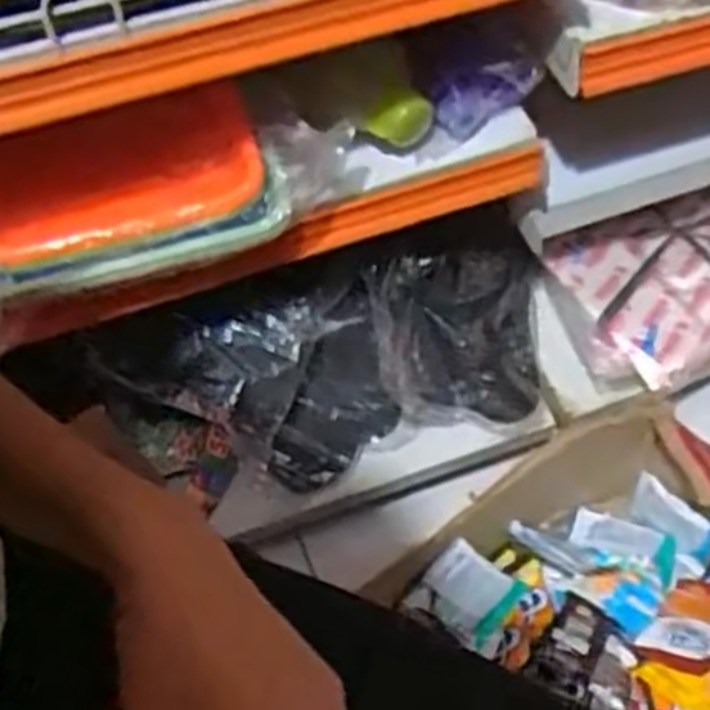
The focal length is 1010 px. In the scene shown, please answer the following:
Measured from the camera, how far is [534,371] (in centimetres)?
99.5

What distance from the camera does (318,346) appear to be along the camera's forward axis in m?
0.93

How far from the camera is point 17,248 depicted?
69.5cm

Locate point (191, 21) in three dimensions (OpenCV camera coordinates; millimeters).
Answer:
(-98, -200, 607)

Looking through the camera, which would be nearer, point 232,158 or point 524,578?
point 232,158

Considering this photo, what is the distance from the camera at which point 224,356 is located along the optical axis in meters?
0.89

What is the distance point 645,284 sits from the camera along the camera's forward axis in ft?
3.31

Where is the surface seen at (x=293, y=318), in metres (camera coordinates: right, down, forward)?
(-0.055, -0.033, 0.920)

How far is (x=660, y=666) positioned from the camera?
0.89 meters

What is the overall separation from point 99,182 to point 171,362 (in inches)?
8.39

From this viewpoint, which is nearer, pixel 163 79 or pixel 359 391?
pixel 163 79

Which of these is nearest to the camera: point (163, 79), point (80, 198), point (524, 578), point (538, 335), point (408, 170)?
point (163, 79)

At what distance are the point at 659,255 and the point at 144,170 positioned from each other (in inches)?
22.18

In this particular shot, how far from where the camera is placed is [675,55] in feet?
2.51

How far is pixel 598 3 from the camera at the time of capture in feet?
2.49

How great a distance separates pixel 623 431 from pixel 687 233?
26.5 cm

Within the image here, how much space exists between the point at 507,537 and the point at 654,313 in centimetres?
26.9

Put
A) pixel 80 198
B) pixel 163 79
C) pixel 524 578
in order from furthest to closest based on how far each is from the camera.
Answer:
pixel 524 578 > pixel 80 198 > pixel 163 79

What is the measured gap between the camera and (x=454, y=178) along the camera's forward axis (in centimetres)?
81.8

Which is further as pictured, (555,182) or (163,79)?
(555,182)

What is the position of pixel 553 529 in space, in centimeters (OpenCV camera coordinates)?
(20.2, 17.7, 102.0)

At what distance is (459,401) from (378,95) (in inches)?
12.08

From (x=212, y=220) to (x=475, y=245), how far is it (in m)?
0.35
